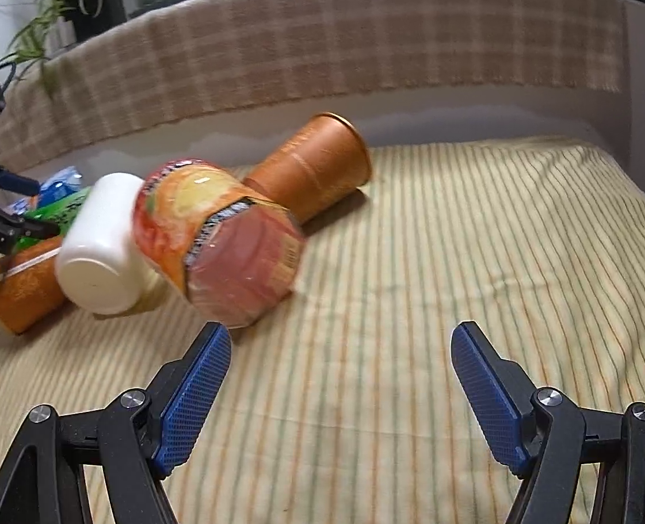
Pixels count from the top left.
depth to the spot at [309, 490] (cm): 13.9
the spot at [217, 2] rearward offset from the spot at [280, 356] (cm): 6.6
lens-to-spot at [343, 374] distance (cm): 18.2
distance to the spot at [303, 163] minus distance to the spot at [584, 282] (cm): 6.0
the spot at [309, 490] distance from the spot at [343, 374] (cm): 6.6
